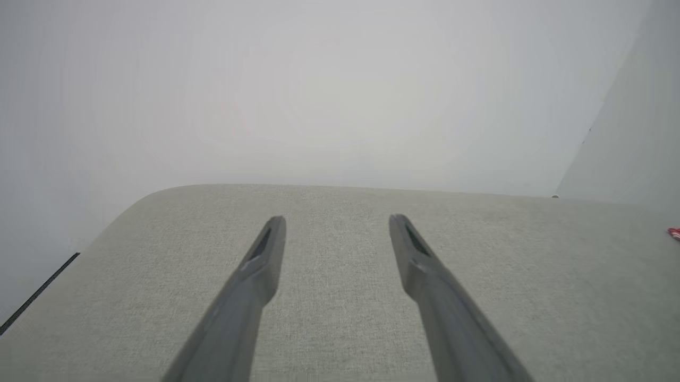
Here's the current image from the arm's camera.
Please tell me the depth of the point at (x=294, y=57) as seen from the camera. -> approximately 51.4 cm
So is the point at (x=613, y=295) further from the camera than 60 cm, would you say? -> no
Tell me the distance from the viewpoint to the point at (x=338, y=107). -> approximately 57.6 cm
